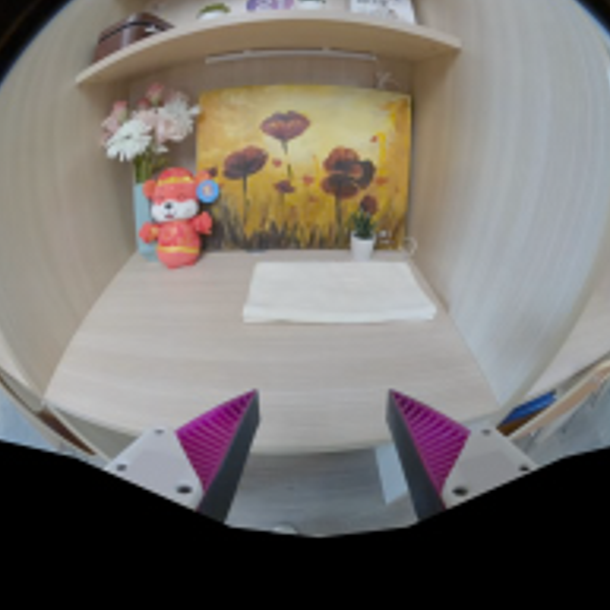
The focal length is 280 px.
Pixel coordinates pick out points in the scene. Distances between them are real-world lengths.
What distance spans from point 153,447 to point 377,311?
1.354 ft

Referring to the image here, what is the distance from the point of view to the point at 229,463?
0.092 m

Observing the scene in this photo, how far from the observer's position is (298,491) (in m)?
0.922

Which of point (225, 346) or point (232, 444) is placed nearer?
point (232, 444)

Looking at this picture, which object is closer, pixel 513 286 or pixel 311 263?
pixel 513 286

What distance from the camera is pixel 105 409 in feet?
0.991

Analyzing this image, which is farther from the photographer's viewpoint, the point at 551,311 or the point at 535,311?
the point at 535,311

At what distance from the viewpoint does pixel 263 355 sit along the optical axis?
1.327 ft

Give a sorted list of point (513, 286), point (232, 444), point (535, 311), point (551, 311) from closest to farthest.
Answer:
point (232, 444) < point (551, 311) < point (535, 311) < point (513, 286)

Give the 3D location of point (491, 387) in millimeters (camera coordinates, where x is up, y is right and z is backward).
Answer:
(-131, 279, -336)

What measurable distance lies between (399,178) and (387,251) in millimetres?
181

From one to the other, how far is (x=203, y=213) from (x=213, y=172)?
99 millimetres

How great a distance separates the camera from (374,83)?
477 millimetres

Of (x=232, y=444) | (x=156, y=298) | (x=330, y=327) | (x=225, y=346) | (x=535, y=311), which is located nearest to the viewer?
(x=232, y=444)

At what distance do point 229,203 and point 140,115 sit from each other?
311 mm

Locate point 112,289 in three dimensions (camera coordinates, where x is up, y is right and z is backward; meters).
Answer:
(0.028, -0.455, -0.531)

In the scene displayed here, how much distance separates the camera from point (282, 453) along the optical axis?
29.8 centimetres

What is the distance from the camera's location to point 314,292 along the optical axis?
50.4 centimetres

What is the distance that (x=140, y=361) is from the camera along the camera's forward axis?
0.379 metres

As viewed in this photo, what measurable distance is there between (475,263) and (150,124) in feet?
2.199

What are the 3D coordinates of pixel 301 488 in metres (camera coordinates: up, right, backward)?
(-0.742, -0.023, -0.934)

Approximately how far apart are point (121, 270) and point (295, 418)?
58.0cm

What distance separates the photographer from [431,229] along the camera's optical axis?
0.511m
